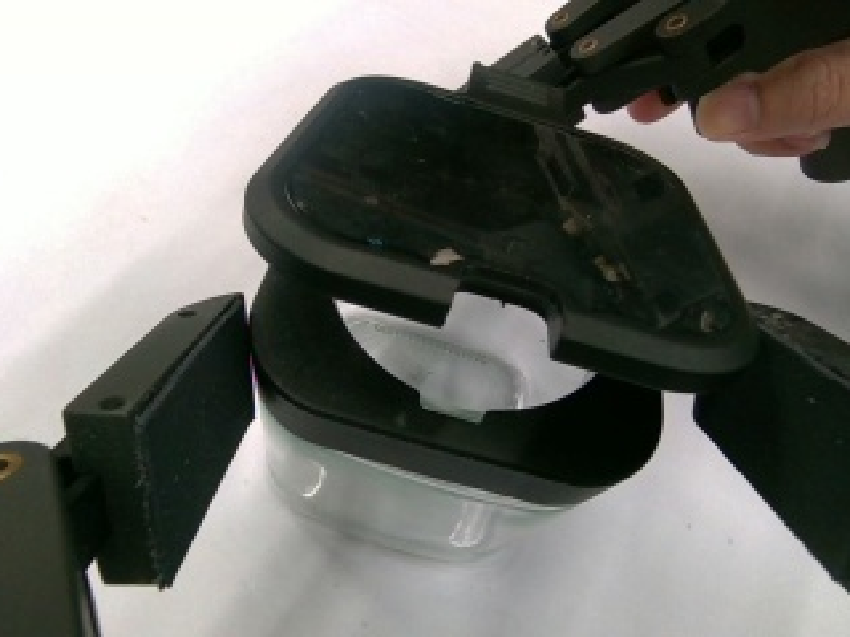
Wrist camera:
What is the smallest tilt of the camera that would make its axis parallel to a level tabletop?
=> 56°
